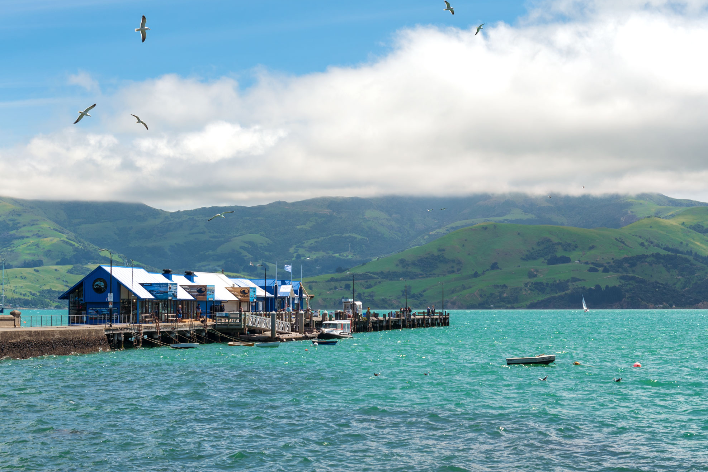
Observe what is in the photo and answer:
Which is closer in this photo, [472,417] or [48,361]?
[472,417]

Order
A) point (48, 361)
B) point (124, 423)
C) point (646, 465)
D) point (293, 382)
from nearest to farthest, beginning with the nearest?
point (646, 465) → point (124, 423) → point (293, 382) → point (48, 361)

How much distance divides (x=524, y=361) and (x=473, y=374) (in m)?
10.5

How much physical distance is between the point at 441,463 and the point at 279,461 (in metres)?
6.91

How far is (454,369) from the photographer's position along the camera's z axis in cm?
6609

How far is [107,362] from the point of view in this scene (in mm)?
66505

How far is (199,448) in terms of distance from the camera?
100 feet

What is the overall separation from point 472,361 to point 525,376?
1732 cm

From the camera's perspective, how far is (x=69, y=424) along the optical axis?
35.3 meters

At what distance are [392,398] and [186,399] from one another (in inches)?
546

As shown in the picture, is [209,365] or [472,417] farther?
[209,365]

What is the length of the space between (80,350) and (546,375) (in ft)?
164

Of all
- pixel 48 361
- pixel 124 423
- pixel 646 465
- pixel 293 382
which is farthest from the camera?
pixel 48 361

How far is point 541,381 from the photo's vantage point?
55716 mm

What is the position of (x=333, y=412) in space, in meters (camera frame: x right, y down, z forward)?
(-1.24, 10.63, 39.59)

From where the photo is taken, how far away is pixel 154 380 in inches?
2081

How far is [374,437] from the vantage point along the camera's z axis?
3288 centimetres

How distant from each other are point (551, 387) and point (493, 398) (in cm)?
841

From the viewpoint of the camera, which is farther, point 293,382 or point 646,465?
point 293,382

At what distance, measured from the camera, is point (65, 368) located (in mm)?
59941

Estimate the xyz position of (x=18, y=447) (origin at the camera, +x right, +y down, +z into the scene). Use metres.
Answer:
(-15.49, 9.75, 30.34)

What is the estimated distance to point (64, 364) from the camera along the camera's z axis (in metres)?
63.1

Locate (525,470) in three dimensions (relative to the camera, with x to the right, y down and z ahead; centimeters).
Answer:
(703, 958, 2697)
